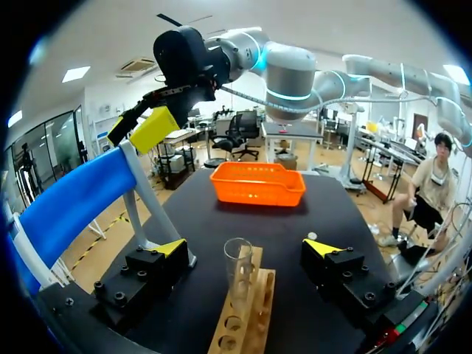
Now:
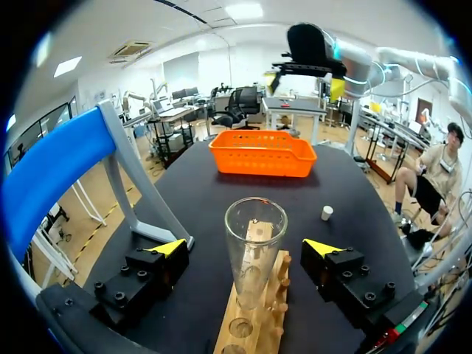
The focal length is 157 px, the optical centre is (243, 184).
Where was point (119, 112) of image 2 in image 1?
hidden
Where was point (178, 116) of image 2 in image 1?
[180, 139]
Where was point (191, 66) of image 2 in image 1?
hidden
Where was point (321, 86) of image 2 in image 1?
[319, 109]
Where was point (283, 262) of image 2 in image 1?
[268, 279]
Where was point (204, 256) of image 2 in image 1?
[205, 272]
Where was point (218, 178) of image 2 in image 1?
[218, 205]
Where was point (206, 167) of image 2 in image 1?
[207, 195]
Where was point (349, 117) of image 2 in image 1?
[346, 139]
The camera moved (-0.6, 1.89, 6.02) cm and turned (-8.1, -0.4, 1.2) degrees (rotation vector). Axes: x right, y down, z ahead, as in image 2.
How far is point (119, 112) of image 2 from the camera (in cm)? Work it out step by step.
Same point in image 1: hidden, so can't triangulate
Depth by eye ≈ 311.6 cm
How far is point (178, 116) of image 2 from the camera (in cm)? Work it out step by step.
Same point in image 1: (180, 139)
Lens distortion: too large to triangulate
Depth by eye ≈ 166.5 cm
